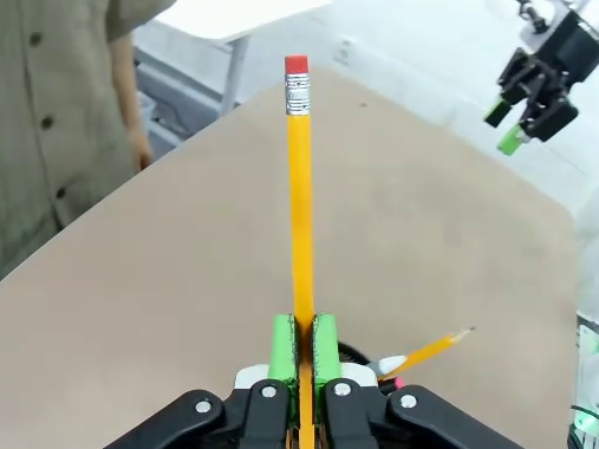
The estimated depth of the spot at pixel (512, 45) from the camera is 1.292 m.
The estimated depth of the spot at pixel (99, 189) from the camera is 0.580 m.
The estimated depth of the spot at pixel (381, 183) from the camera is 0.578 m.
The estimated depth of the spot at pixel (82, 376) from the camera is 0.306 m.
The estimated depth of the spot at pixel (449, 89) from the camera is 1.497 m.
